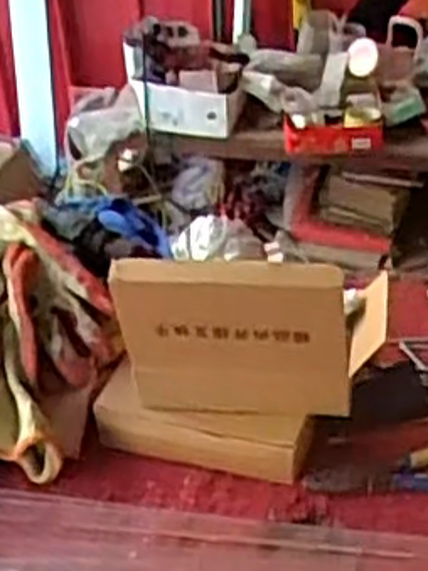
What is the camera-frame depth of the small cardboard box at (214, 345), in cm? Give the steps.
Opposite edges: (121, 334), (348, 337)
Physical span across the line of sight ~ 18.7 cm
Span in the image = sqrt((348 - 121)**2 + (337 - 334)**2) = 227 px
Focal length ~ 1010 px
Distance = focal length * physical span / span in the image = 1010 * 18.7 / 227 = 83.2 cm
